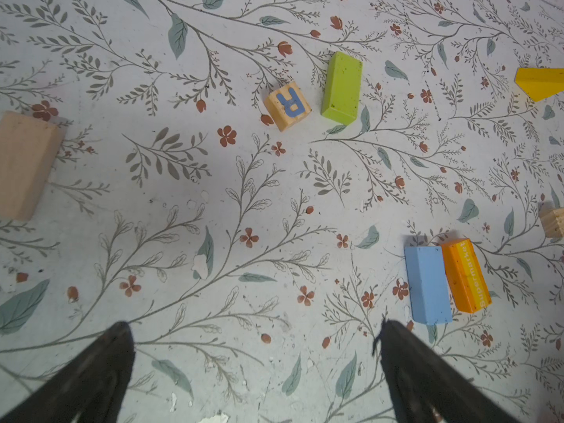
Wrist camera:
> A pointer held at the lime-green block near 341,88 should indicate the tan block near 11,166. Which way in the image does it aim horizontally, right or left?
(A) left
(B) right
A
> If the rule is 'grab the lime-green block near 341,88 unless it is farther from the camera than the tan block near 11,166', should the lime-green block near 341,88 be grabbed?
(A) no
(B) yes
A
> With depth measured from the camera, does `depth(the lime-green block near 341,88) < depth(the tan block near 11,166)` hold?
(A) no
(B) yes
A
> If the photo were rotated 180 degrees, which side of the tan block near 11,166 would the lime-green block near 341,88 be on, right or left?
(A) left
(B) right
A
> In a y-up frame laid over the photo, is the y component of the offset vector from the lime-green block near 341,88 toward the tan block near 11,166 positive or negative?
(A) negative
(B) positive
A
